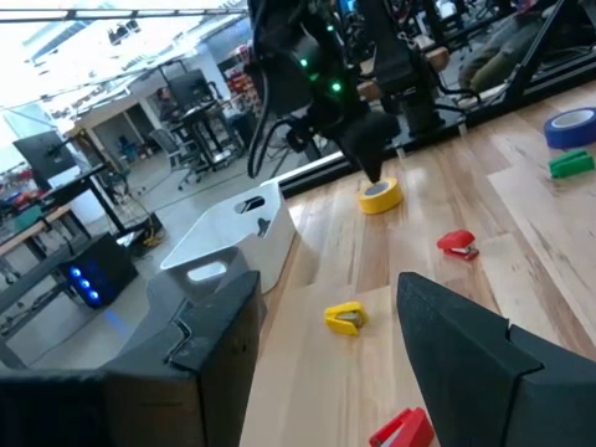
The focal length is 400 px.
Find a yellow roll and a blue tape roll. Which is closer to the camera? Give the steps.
Yellow roll: pixel (378, 199), depth: about 56.2 cm
Blue tape roll: pixel (576, 126), depth: about 46.7 cm
Comparison: 46.7 < 56.2
Answer: blue tape roll
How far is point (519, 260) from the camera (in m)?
0.358
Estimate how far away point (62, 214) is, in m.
3.608
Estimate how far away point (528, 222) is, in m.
0.397
